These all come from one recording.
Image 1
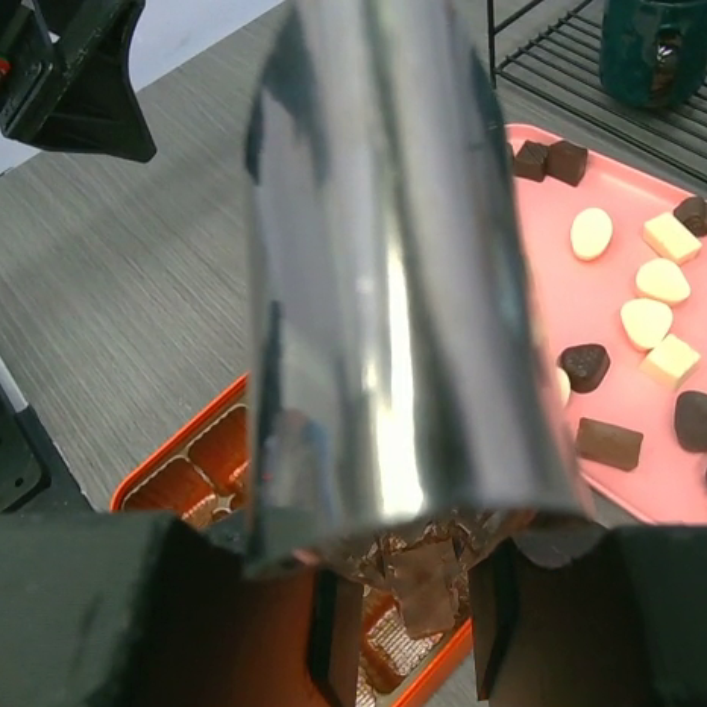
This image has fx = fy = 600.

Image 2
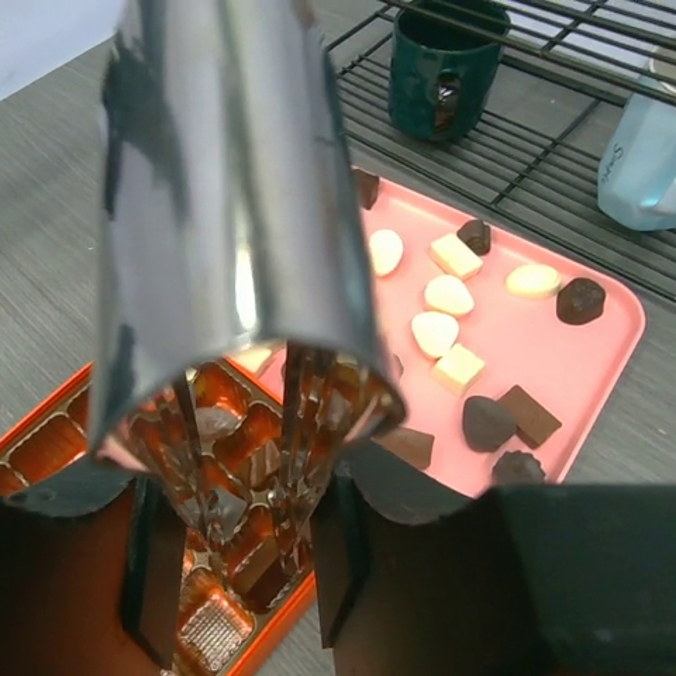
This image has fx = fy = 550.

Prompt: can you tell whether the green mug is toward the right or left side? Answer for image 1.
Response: right

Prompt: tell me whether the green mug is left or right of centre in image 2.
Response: right

